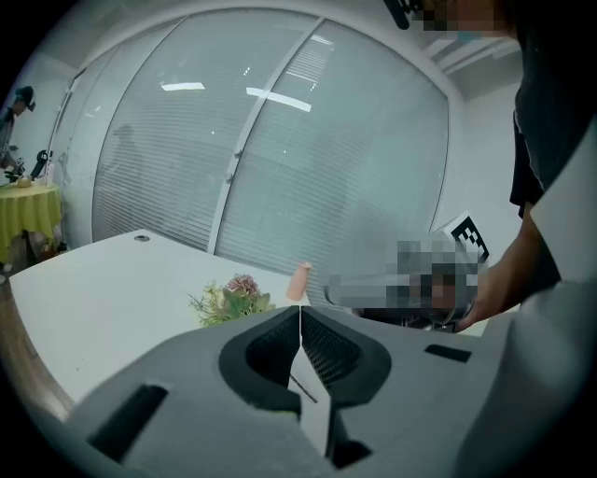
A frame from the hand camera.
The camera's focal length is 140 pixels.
[request] How far off is the spot at pixel (292, 311) from whoever took this picture?
[reply] That's 95 millimeters.
[request] Between the spot at pixel (268, 148) and the spot at pixel (275, 313), which is at greater depth?
[reply] Probably the spot at pixel (268, 148).
[request] What's the distance between the spot at pixel (354, 148) and the spot at pixel (292, 311)?
[reply] About 652 millimeters, straight-line.
[request] distance camera the spot at pixel (198, 208)
[reply] It's roughly 507 millimeters from the lens.
[request] The spot at pixel (220, 124) — depth?
[reply] Roughly 437 millimeters from the viewpoint.
